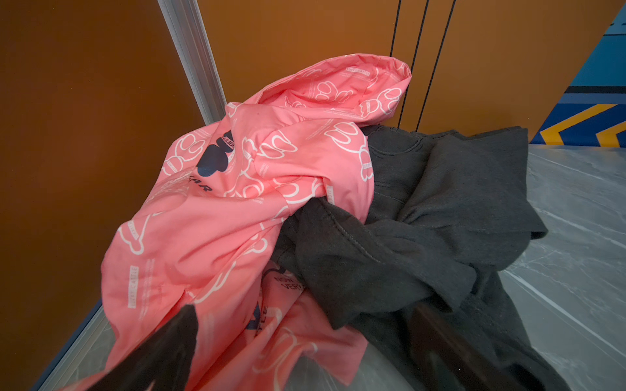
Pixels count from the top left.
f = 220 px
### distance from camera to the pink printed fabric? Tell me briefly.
Looks like 6.1 inches.

